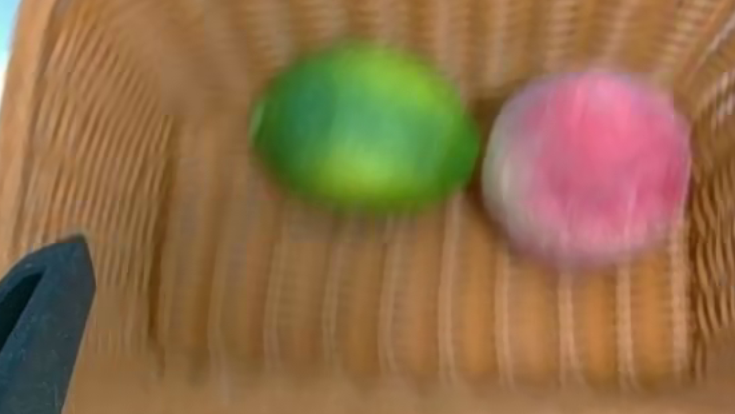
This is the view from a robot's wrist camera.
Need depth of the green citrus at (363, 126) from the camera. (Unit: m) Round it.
0.31 m

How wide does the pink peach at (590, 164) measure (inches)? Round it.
3 in

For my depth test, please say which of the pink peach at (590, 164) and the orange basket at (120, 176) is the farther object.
the orange basket

